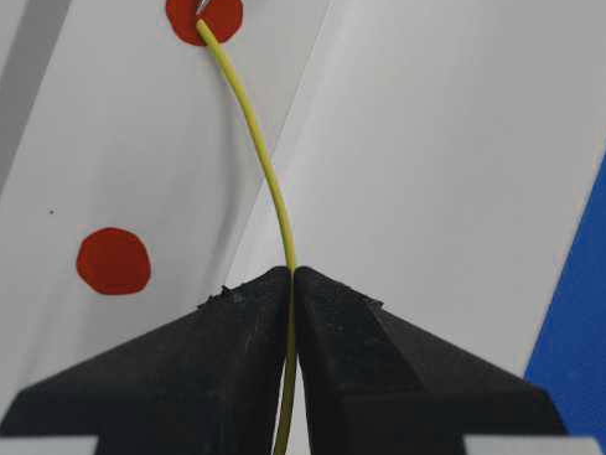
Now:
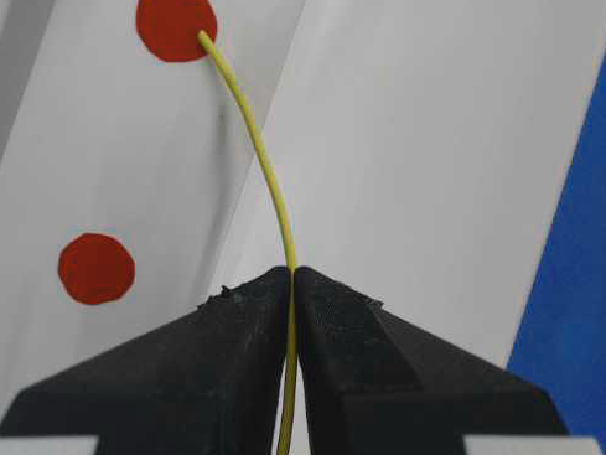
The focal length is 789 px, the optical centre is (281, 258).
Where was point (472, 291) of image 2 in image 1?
[569, 82]
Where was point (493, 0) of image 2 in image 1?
out of view
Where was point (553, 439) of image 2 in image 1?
on the gripper
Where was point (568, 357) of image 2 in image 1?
out of view
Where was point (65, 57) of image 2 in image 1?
out of view
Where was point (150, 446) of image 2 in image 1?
on the gripper
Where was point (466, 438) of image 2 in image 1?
on the gripper
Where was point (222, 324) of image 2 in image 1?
on the gripper
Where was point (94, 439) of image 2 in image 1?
on the gripper
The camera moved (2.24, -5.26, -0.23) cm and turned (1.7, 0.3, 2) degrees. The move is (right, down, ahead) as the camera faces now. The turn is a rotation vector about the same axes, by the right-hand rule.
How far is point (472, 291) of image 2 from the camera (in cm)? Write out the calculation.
Match in image 1: (569, 82)
Lens distortion: small
Without the rotation = (569, 82) rotated by (-1.7, -0.3, -2) degrees = (557, 97)
Parallax in y = 97 − 291 = -194 px
Pixels from centre = 97 − 258 = -161 px
Depth = (focal length × move down − pixels from centre × move ahead) / parallax = (789 × (-5.26) − (-161) × (-0.23)) / (-194) = (-4150.14 − 37.03) / (-194) = -4187.17 / (-194) = 21.6 cm
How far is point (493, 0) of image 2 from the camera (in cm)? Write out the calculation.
Match in image 1: out of view, so can't triangulate
Depth ≈ 21.1 cm
